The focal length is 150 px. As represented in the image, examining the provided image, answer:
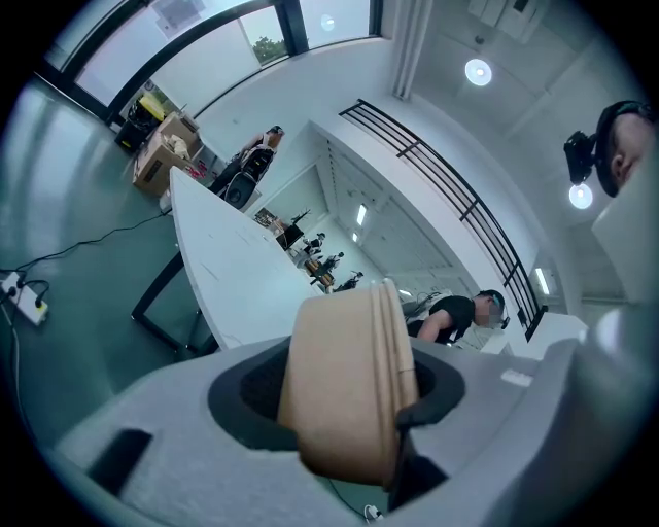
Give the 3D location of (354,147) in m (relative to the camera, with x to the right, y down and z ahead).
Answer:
(0.372, -1.914, 2.257)

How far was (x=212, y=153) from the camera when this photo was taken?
1.488 m

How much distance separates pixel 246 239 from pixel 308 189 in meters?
4.392

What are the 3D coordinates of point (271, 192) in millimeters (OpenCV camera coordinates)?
(-1463, -1642, 3405)

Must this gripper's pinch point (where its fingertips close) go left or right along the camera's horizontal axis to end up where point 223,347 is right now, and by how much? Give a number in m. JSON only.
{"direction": "left", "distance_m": 0.174}

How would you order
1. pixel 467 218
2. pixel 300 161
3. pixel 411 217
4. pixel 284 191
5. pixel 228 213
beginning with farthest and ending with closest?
1. pixel 284 191
2. pixel 300 161
3. pixel 411 217
4. pixel 467 218
5. pixel 228 213

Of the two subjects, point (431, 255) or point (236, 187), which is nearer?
point (236, 187)

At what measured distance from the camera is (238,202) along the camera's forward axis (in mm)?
1734

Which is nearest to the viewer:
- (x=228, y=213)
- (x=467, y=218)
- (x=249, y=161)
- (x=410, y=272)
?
(x=228, y=213)

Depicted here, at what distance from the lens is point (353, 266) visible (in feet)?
18.604

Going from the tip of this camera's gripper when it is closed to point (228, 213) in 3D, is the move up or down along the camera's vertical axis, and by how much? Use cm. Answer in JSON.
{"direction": "up", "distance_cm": 25.0}

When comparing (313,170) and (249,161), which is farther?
(313,170)

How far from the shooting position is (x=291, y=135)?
8.132 ft

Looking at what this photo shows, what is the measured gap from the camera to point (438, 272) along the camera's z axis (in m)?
3.113

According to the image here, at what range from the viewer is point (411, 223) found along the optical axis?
2.952 meters

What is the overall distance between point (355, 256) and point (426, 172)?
3752 mm

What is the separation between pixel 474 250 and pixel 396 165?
184.3 centimetres

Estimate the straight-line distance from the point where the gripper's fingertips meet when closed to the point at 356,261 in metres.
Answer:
5.621

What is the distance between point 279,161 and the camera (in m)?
2.825

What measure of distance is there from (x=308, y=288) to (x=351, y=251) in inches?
196.07

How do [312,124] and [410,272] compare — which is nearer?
[312,124]

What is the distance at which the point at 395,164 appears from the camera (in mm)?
2166

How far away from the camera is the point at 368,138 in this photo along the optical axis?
2240mm

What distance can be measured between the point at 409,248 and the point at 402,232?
0.561 m

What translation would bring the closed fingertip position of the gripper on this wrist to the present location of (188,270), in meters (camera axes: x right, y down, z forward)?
(-0.272, -0.037, 0.116)

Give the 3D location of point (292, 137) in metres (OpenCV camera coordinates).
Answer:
(-0.778, -2.448, 2.535)

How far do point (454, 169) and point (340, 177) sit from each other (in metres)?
2.889
